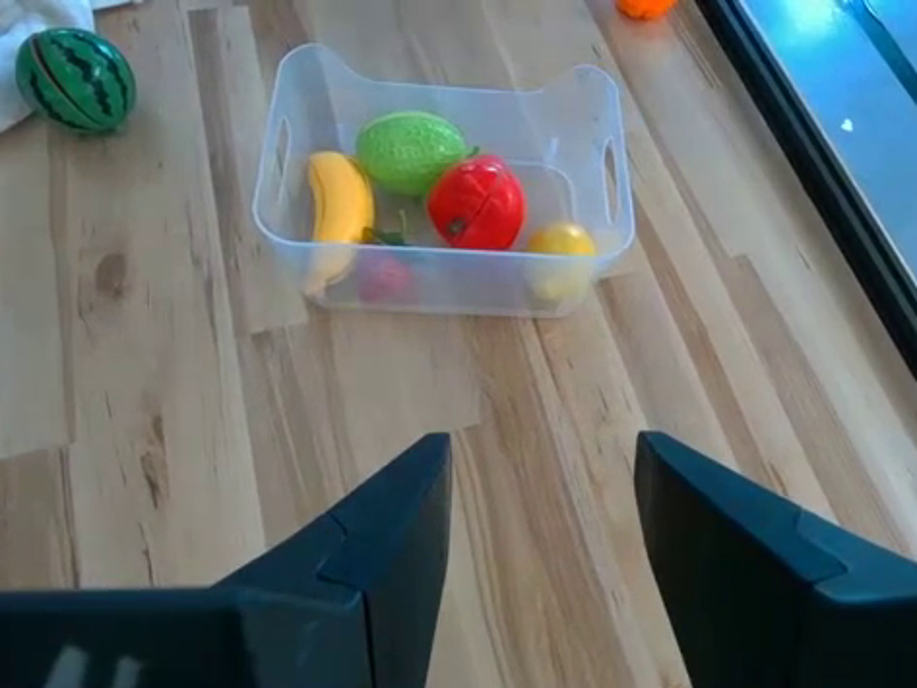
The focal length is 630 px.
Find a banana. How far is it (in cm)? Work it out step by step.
Location: (340, 187)
Endpoints: (314, 223), (371, 225)
Apparent size = sqrt((371 - 314)**2 + (225 - 223)**2) = 57 px
True size ~ 3.3 cm
Depth = focal length * true size / apparent size = 630 * 3.3 / 57 = 36.5 cm
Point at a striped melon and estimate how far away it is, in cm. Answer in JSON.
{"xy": [74, 70], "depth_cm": 38.5}
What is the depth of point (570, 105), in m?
0.417
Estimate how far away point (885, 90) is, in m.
1.736
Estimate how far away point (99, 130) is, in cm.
40.7
